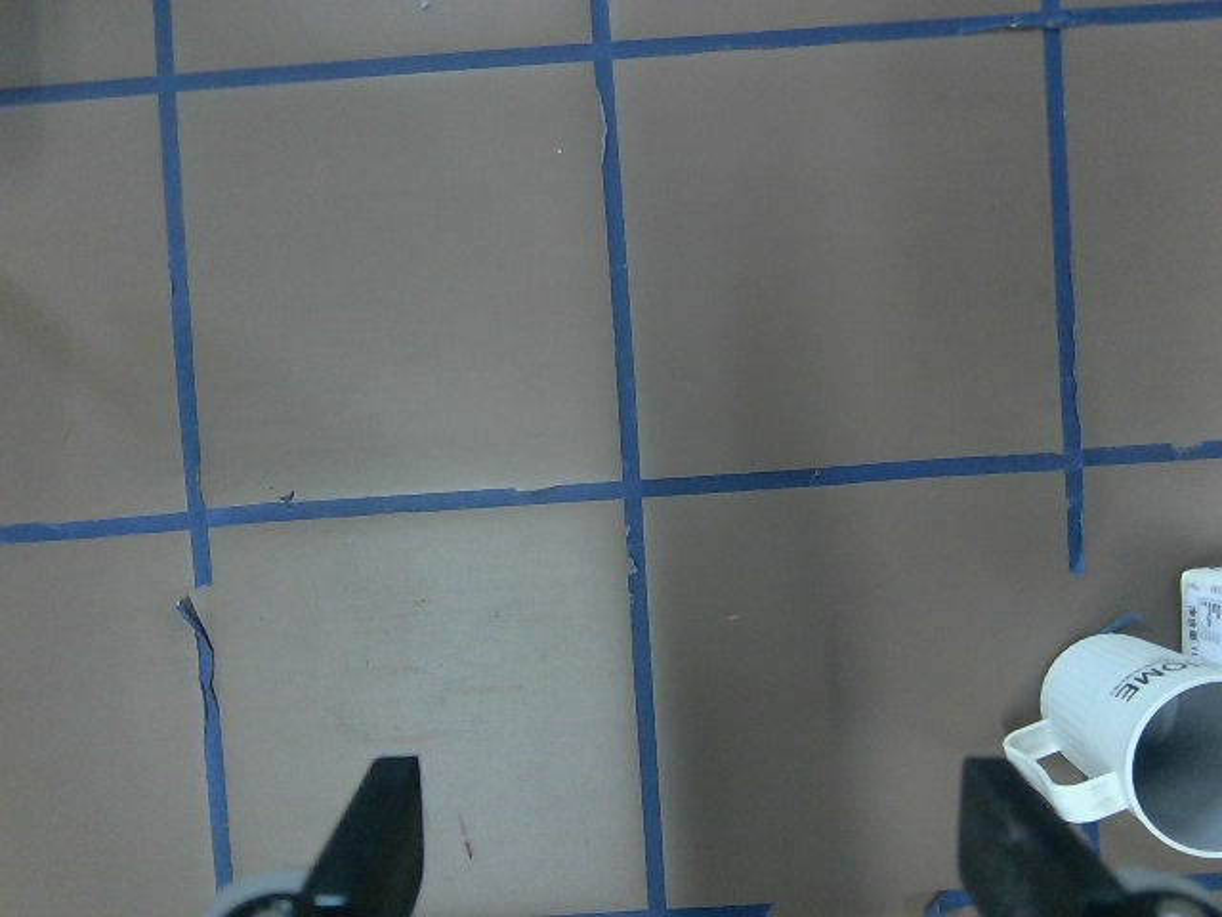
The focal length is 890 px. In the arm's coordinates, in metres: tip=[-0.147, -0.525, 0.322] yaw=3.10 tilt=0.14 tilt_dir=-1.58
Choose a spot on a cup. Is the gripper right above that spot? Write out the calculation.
Cup: pixel (1131, 707)
Where the gripper would land: (647, 580)
Gap right in the picture ≈ 0.218 m
Gap up in the picture ≈ -0.053 m
Picture right, in the arm's axes = (cos(yaw), sin(yaw)) = (cos(3.10), sin(3.10)) = (-0.999, 0.042)
Picture up, in the arm's axes = (-sin(yaw), cos(yaw)) = (-0.042, -0.999)
Move = gap right × picture right + gap up × picture up = 0.218 × (-0.999, 0.042) + (-0.053) × (-0.042, -0.999) = (-0.216, 0.062) m
New position = tip + move = (-0.147, -0.525) + (-0.216, 0.062) = (-0.363, -0.463) m
Length of the move = √((-0.216)² + 0.062²) = 0.225 m
Lined up (within 0.02 m)? 0.225 ≥ 0.02, so no
